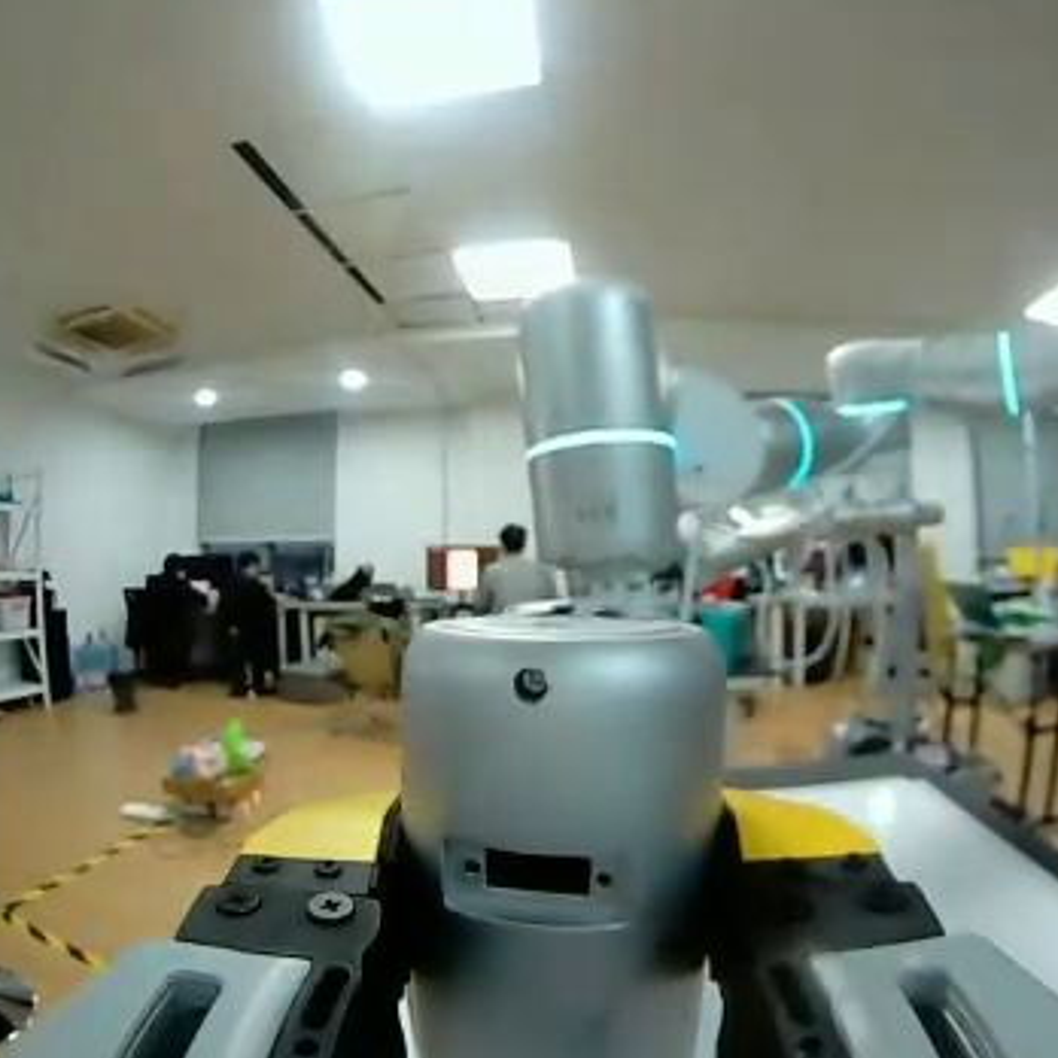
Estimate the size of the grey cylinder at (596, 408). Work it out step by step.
True size ≈ 19.0 cm
Endpoints: (587, 283), (610, 574)
Size in pixels = √((610 - 587)² + (574 - 283)²) = 292 px
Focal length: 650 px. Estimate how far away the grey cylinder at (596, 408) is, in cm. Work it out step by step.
Distance = focal length · true size / size in pixels = 650 · 19.0 / 292 = 42.3 cm
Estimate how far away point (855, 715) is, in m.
2.398
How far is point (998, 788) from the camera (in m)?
2.083
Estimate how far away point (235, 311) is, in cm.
341.4
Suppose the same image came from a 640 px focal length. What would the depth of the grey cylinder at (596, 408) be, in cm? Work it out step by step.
Distance = focal length · true size / size in pixels = 640 · 19.0 / 292 = 41.6 cm
